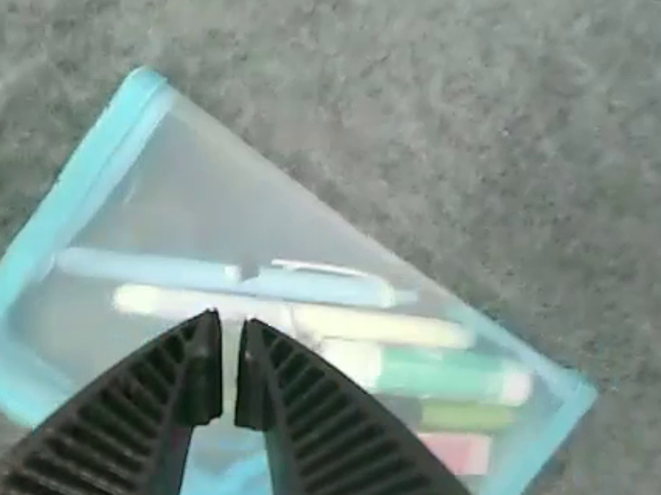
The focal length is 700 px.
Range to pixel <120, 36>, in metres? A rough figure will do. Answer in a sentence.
The depth of pixel <120, 36> is 0.26 m.
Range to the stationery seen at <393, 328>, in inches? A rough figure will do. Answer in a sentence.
Measured from the camera, the stationery seen at <393, 328> is 11 in away.
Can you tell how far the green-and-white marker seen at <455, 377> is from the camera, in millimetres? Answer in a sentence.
The range from the camera to the green-and-white marker seen at <455, 377> is 290 mm.
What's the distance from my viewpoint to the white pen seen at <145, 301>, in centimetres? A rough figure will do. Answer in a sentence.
Measured from the camera, the white pen seen at <145, 301> is 26 cm away.
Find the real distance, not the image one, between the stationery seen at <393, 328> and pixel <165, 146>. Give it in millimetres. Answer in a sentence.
The direct distance between the stationery seen at <393, 328> and pixel <165, 146> works out to 114 mm.
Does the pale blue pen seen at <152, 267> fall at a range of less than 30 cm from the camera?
yes
